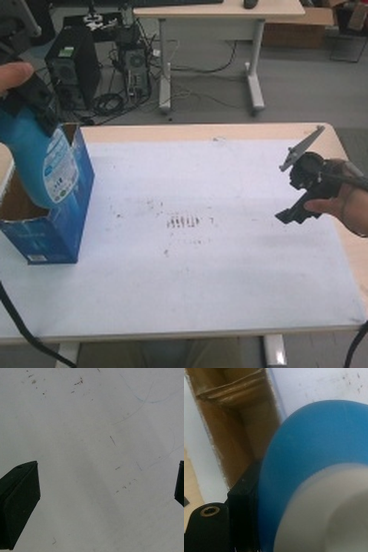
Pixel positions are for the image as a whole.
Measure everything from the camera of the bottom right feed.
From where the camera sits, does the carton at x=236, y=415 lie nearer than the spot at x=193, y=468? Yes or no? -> yes
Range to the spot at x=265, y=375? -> The spot at x=265, y=375 sits about 29.3cm away.
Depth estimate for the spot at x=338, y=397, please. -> Somewhere near 41.9cm.
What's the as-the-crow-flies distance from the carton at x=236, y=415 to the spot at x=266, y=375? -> Estimated: 14.7cm.
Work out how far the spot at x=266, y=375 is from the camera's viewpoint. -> Estimated at 28.8cm.
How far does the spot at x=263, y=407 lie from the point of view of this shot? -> 44.3cm from the camera.
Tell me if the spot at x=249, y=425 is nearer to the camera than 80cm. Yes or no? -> yes
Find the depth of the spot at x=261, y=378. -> 30.2cm.
